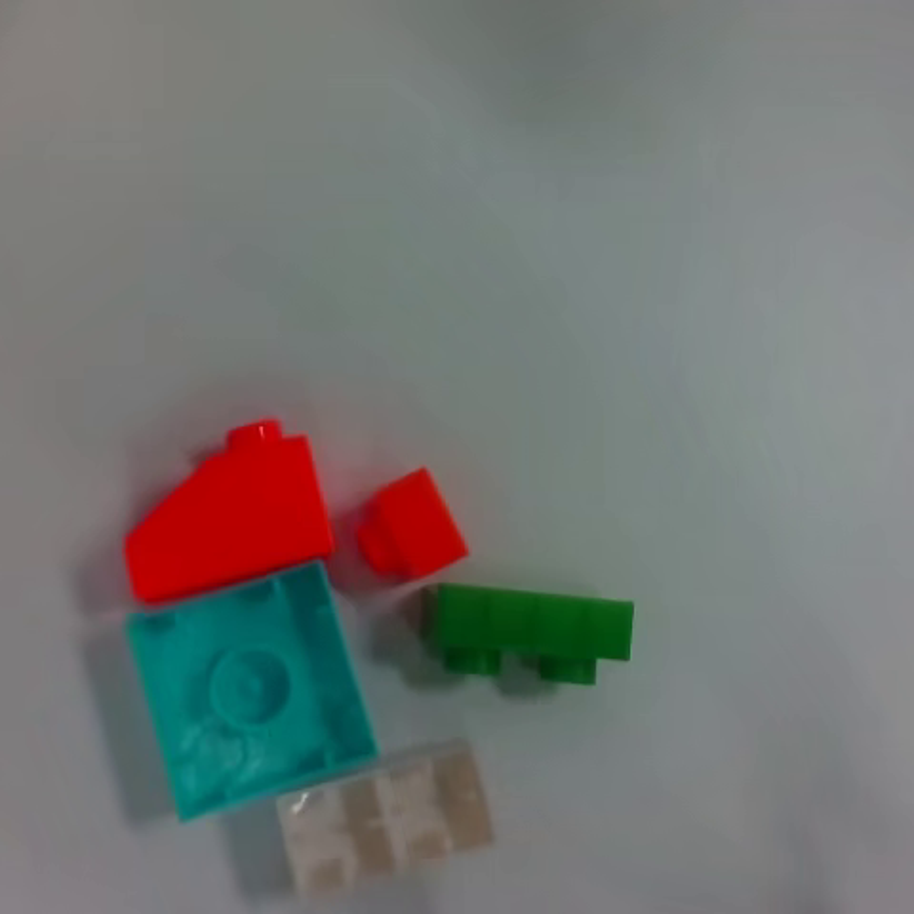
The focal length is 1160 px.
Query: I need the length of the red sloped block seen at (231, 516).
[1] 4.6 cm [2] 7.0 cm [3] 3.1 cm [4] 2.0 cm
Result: [3]
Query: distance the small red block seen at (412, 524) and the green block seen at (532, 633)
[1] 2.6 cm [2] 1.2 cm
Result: [1]
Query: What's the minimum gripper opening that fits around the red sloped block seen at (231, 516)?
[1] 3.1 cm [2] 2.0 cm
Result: [2]
